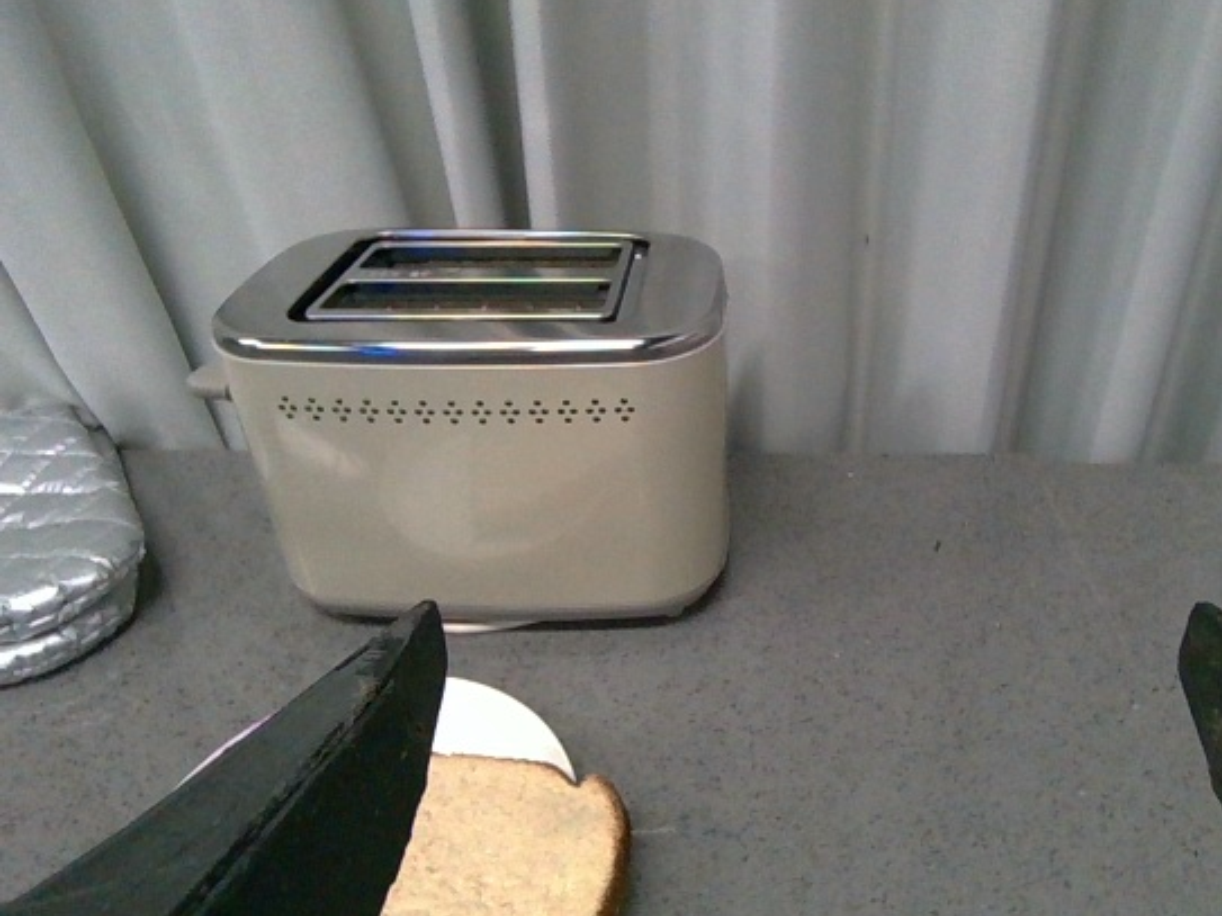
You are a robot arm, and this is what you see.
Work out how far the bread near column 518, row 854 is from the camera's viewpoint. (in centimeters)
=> Somewhere near 35.0cm.
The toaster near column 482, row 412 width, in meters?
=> Somewhere near 0.235m.
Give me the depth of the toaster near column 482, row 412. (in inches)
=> About 16.4in.
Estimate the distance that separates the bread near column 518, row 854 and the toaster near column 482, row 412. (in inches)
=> Best guess: 7.5in.
